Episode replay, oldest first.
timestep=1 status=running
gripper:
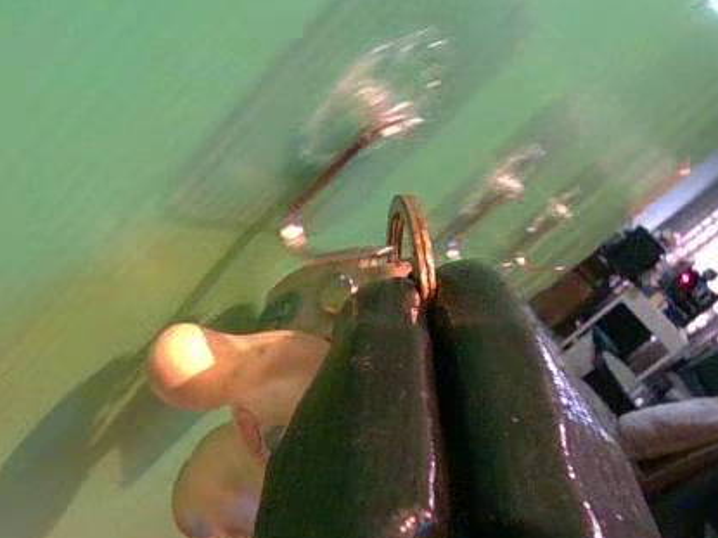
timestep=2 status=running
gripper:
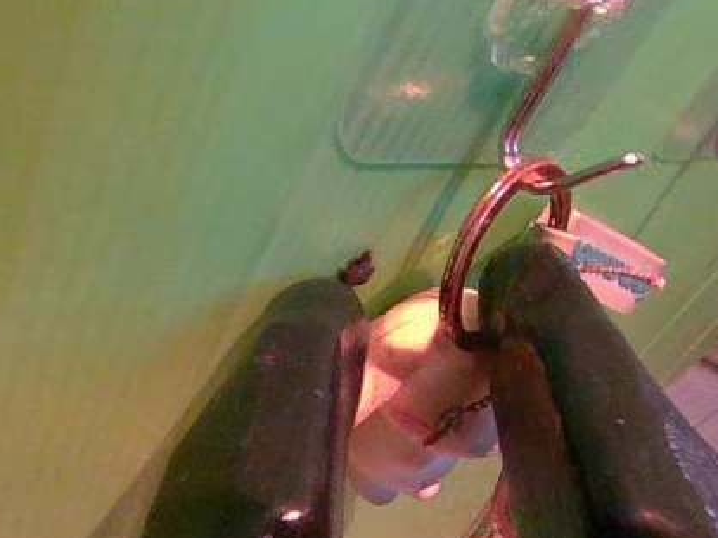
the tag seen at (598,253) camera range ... 4 inches
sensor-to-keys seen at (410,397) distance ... 4 inches
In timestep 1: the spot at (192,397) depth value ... 4 inches
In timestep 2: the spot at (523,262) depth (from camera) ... 4 inches
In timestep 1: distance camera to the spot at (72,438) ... 6 inches
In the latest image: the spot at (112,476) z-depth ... 4 inches
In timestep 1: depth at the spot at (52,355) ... 4 inches
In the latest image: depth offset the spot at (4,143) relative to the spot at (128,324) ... -1 inch
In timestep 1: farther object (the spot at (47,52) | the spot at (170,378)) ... The spot at (170,378)
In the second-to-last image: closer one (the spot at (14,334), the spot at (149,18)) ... The spot at (149,18)
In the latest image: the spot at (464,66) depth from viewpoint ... 4 inches
